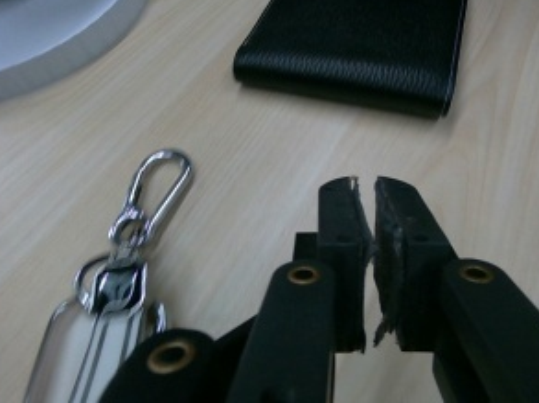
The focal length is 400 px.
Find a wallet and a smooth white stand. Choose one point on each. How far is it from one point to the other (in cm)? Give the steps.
Wallet: at (354, 39), depth ≈ 17.9 cm
Smooth white stand: at (24, 35), depth ≈ 18.9 cm
Offset in the image plane ≈ 15.7 cm
Depth offset = 18.9 − 17.9 = 1.0 cm
Total distance = √(offset in the image plane² + depth offset²) = √(15.7² + 1.0²) = 15.7 cm
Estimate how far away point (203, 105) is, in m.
0.184
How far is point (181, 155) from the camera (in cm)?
16.6
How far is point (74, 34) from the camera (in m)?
0.189
